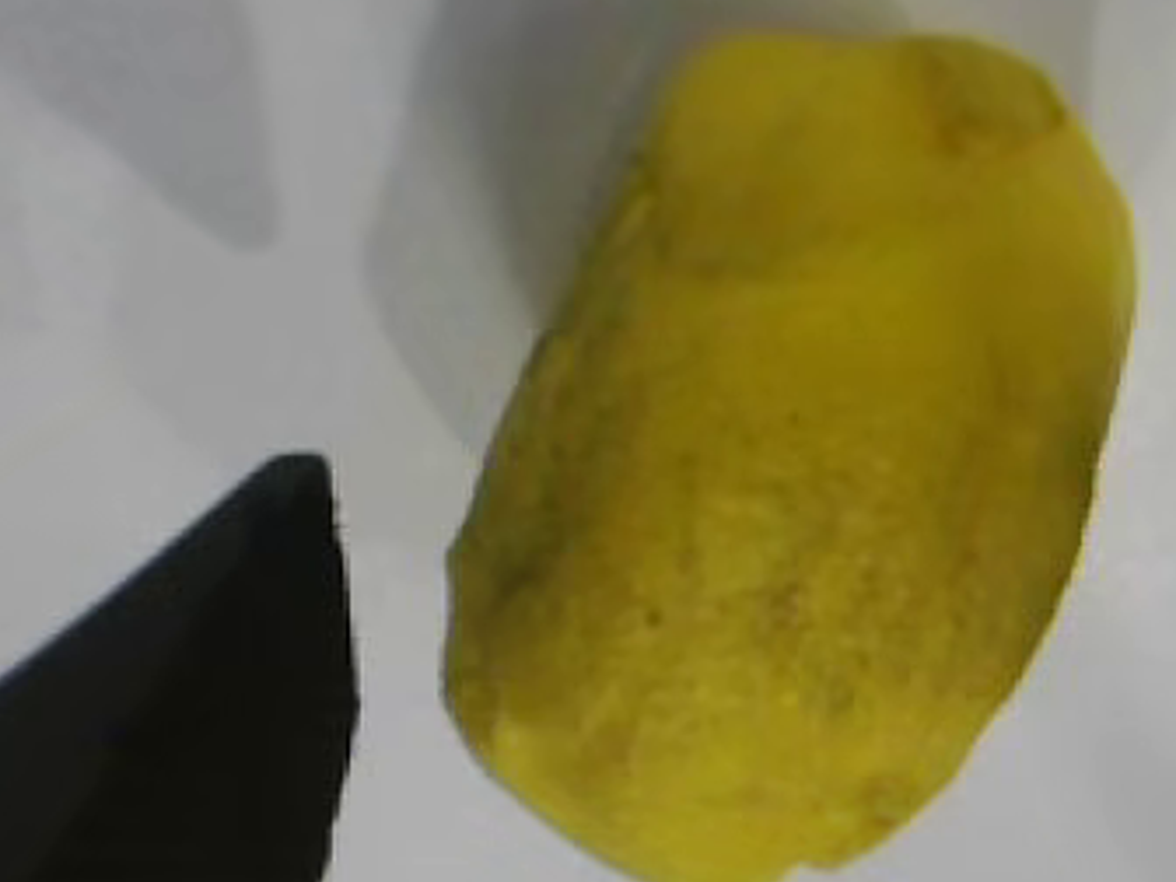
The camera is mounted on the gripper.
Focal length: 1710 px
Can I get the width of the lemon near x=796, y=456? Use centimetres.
4.4 cm.
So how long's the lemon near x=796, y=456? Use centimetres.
6.8 cm.
